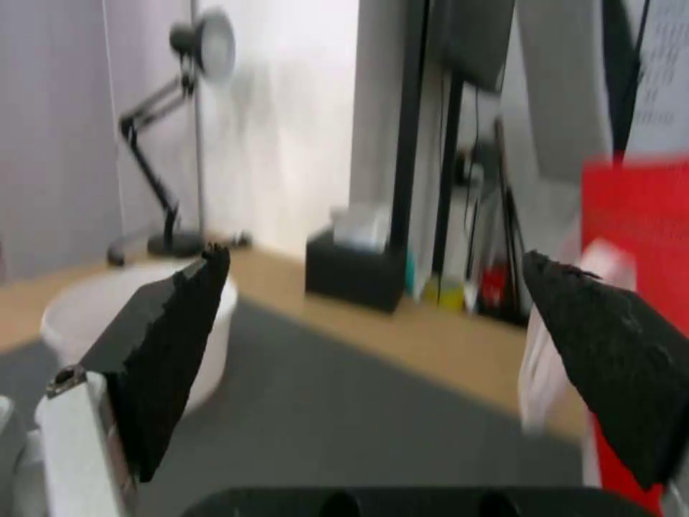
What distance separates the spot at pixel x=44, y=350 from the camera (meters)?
It's roughly 0.543 meters from the lens.

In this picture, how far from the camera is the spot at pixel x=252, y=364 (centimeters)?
Around 55.6 centimeters.

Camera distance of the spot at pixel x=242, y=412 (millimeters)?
That's 465 millimeters.

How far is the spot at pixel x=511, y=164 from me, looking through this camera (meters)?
2.631 meters, roughly.

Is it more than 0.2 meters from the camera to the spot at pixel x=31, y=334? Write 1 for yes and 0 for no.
1

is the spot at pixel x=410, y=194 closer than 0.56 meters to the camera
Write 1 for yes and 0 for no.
0

